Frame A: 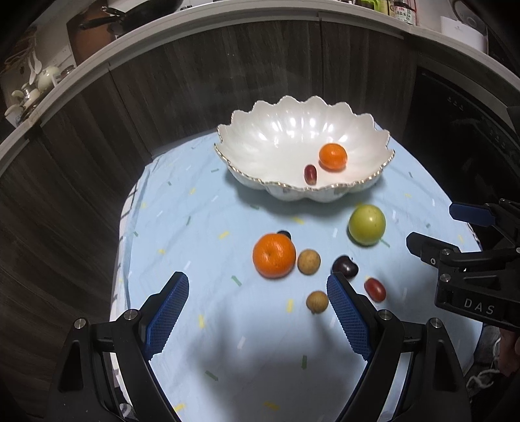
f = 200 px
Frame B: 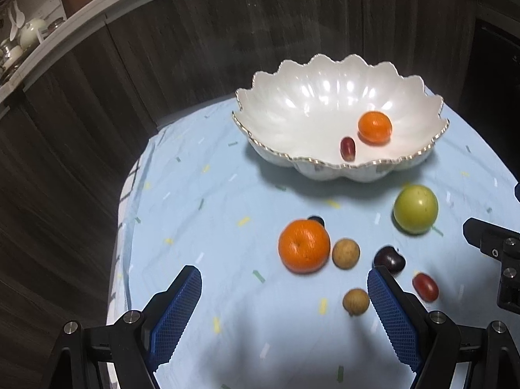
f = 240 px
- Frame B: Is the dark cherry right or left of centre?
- Right
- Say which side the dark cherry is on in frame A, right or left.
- Right
